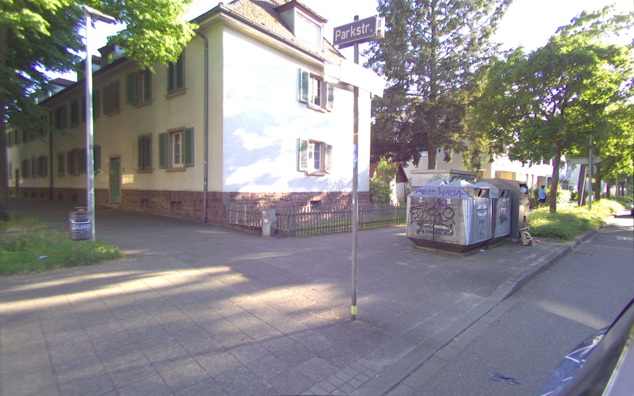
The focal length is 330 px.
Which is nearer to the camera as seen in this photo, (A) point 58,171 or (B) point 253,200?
(B) point 253,200

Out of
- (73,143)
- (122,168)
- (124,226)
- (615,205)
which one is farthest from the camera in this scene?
(615,205)

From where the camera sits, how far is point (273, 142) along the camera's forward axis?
12450 millimetres

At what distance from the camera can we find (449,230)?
23.7ft

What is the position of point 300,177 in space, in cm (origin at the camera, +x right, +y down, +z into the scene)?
(-51, -66, 1371)

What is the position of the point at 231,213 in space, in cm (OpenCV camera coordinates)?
(-263, 60, 1059)

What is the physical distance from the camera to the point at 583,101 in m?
15.3

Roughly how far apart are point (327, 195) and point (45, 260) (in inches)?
440

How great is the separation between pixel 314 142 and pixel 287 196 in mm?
3332

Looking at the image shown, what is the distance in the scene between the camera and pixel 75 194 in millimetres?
19844

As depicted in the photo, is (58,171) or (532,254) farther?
(58,171)

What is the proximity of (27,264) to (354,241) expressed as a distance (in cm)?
647

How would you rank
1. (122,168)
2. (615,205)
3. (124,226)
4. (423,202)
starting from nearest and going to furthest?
(423,202) → (124,226) → (122,168) → (615,205)

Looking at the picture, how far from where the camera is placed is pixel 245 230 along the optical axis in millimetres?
9911

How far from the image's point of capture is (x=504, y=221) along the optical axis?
8445mm

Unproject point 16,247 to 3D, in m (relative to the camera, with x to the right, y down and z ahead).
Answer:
(-5.50, 0.96, 6.07)

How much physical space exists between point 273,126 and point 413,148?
64.1 feet

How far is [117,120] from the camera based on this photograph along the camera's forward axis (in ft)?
51.6

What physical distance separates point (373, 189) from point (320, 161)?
17.7ft

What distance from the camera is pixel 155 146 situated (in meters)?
13.5

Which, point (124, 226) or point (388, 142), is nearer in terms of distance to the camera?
point (124, 226)

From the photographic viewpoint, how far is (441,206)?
24.2 feet

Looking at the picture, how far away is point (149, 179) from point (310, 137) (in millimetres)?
7025
